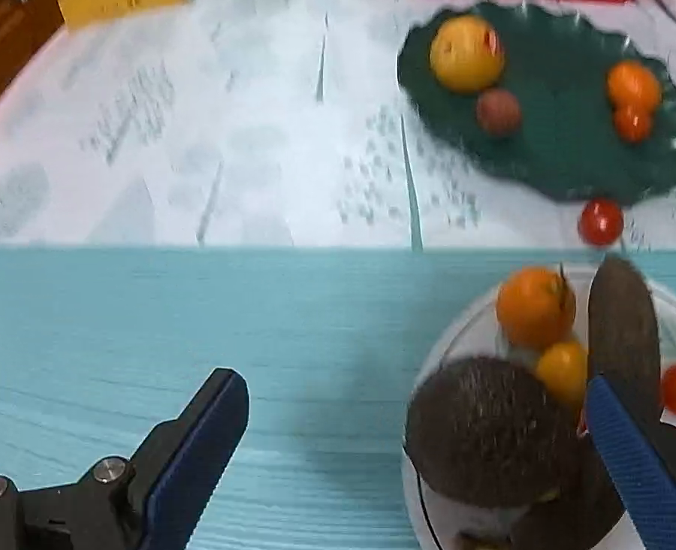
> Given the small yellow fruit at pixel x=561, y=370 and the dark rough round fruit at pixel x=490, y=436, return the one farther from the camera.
The small yellow fruit, it's more distant.
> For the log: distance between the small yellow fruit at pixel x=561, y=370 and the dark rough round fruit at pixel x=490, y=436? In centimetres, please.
Close to 6.0 centimetres.
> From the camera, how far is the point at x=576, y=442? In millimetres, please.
Close to 146 millimetres.
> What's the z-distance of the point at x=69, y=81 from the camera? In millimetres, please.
Depth: 392 millimetres.
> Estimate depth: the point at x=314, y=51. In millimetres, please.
It's 366 millimetres away.
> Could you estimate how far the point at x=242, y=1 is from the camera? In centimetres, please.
About 43.7 centimetres.
